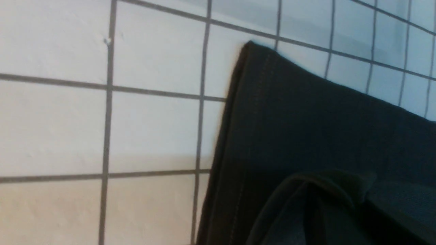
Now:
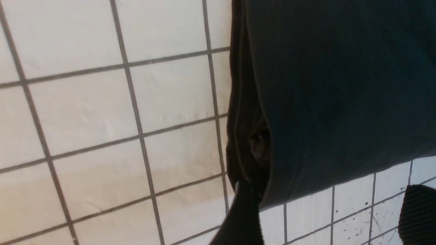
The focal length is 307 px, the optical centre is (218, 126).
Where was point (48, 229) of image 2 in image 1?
out of view
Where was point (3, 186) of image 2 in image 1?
out of view
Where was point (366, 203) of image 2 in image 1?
out of view
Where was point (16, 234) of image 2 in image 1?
out of view
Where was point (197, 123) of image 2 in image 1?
out of view
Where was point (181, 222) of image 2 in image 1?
out of view
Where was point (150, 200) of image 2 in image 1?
out of view
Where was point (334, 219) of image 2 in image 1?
out of view
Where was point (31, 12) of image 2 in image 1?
out of view
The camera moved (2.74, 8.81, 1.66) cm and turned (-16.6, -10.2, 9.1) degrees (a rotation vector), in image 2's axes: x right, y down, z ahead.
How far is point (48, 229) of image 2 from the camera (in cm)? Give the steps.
Match in image 1: out of view, so can't triangulate
Depth ≈ 16.3 cm
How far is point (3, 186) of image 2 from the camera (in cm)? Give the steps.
Match in image 1: out of view, so can't triangulate
Depth ≈ 14.7 cm
